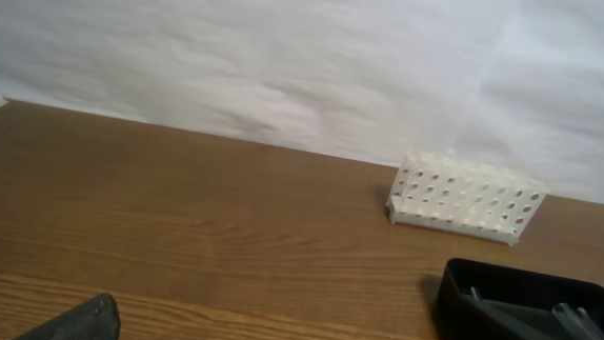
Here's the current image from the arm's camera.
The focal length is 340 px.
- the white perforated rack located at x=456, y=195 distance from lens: 461 mm
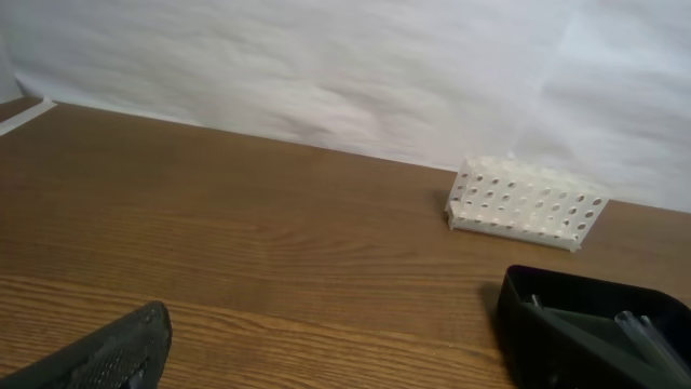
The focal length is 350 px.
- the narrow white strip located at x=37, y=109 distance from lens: 593 mm
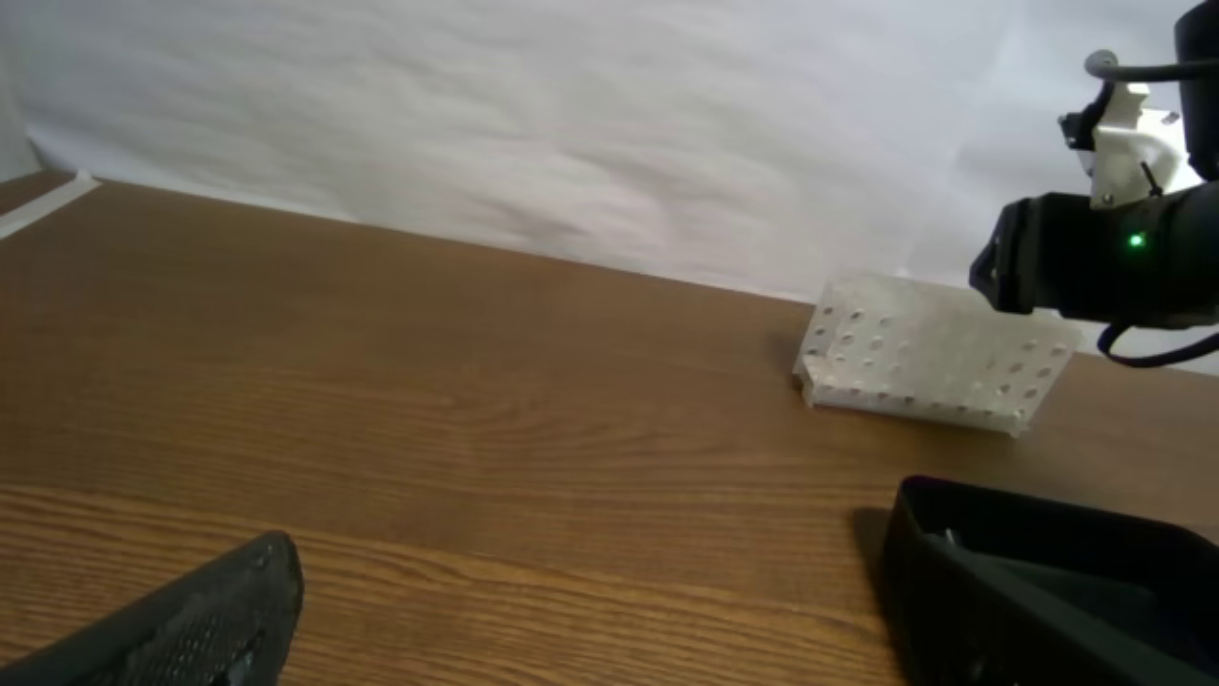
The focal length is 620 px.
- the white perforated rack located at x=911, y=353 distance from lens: 461 mm
